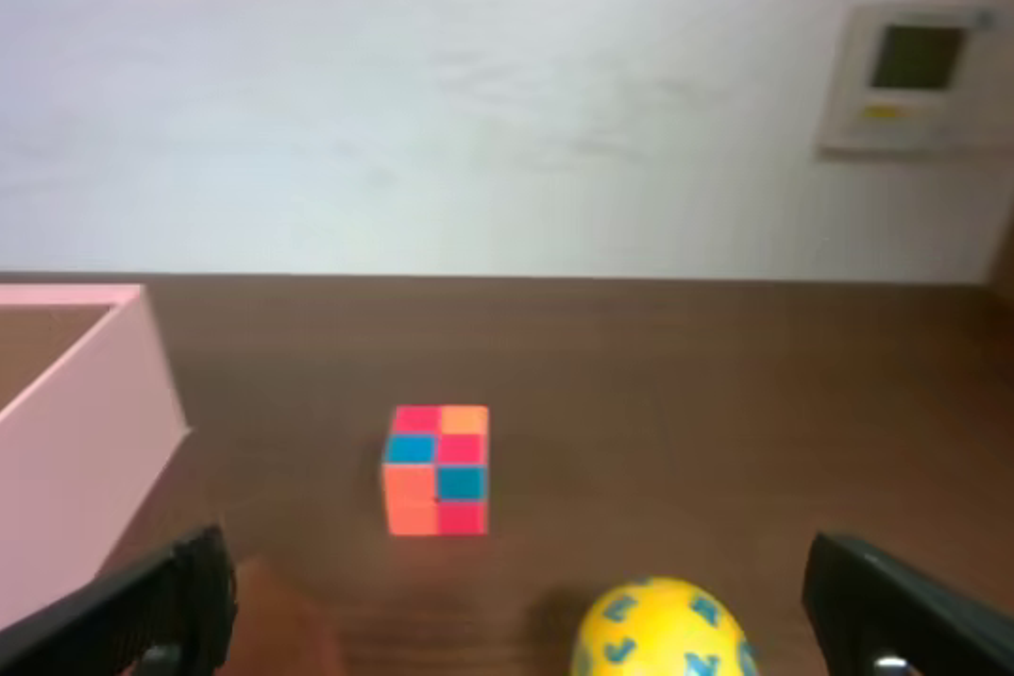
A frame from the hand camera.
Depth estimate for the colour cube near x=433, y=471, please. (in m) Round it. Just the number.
0.31
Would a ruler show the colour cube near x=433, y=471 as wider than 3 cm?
Yes
